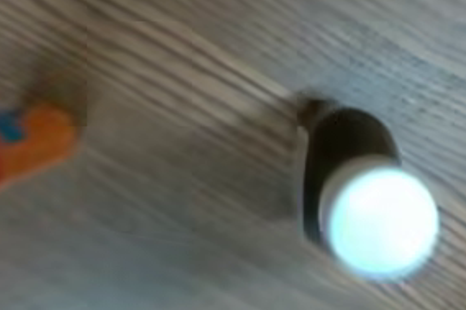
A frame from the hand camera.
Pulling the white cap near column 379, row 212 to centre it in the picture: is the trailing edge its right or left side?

right

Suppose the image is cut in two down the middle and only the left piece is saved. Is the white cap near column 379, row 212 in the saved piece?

no

